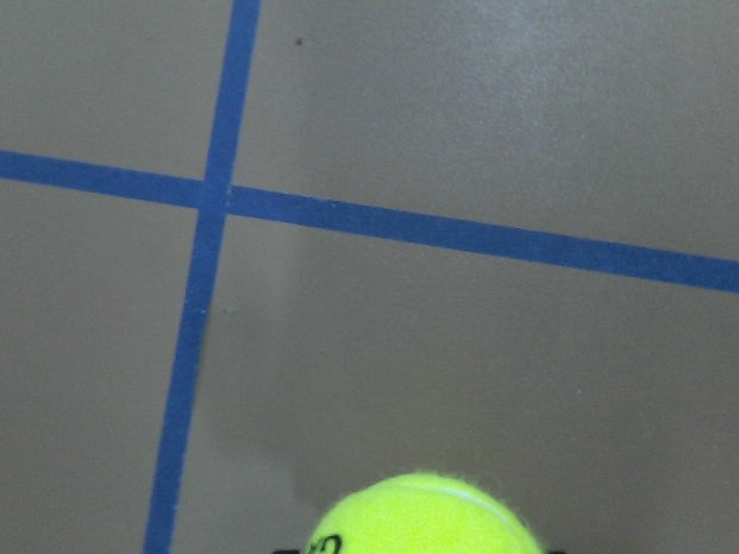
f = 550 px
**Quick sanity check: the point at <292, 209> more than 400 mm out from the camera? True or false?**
False

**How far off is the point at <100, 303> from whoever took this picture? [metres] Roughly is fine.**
The estimated depth of the point at <100, 303> from the camera is 0.20 m.

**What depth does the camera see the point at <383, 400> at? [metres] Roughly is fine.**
The point at <383, 400> sits 0.19 m from the camera.

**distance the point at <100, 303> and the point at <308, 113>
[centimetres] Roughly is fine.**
The actual distance between the point at <100, 303> and the point at <308, 113> is close to 10 cm.

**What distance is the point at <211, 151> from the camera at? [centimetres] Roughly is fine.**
From where the picture was taken, the point at <211, 151> is about 19 cm away.

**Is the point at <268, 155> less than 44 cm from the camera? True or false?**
True

